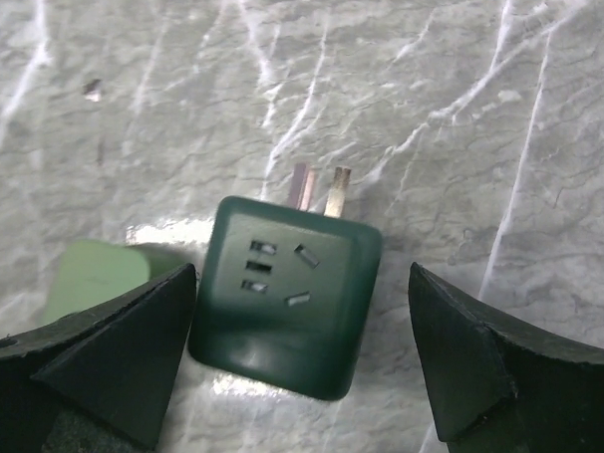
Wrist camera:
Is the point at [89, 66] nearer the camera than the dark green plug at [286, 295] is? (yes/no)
No
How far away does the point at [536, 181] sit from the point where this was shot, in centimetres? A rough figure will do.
16
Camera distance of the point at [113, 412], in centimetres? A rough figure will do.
9
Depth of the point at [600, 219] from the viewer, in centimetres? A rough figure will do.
16
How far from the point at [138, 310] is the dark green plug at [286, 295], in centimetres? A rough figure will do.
4
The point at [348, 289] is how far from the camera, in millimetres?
119
